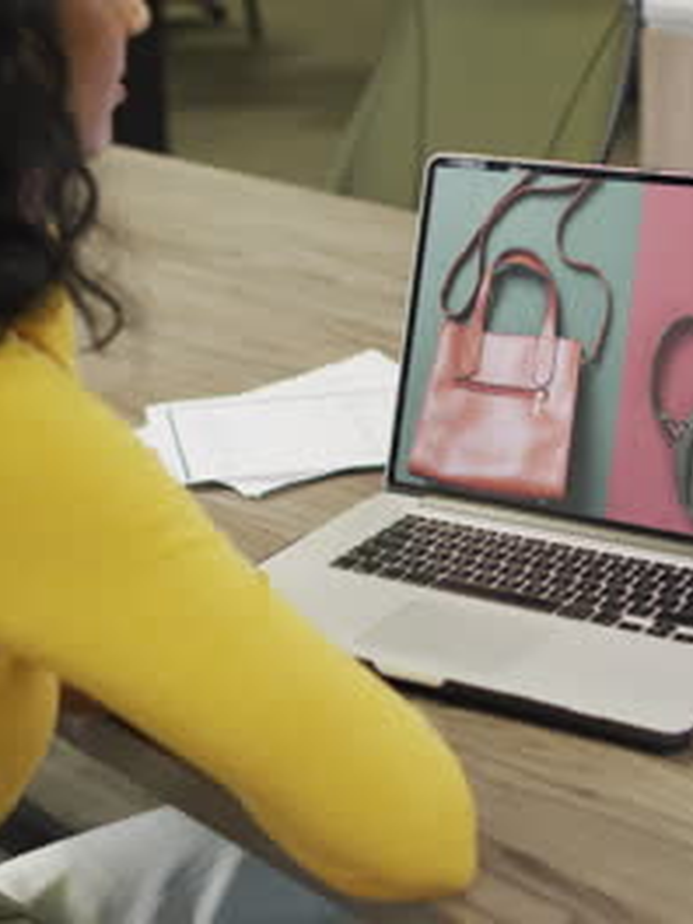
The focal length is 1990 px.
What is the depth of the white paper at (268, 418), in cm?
160.1
